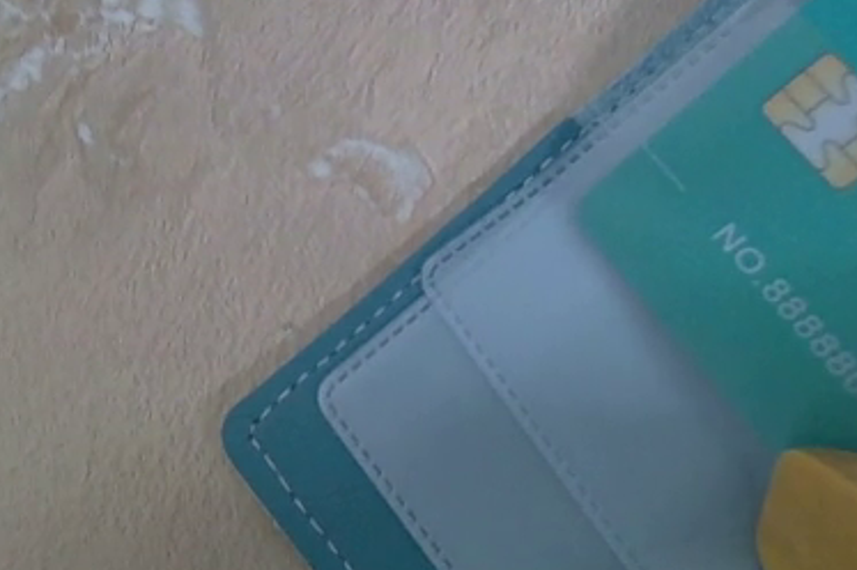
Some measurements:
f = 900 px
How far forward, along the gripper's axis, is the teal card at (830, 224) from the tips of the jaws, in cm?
1.4 centimetres.
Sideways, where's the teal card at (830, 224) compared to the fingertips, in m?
I'd say 0.055 metres to the right.
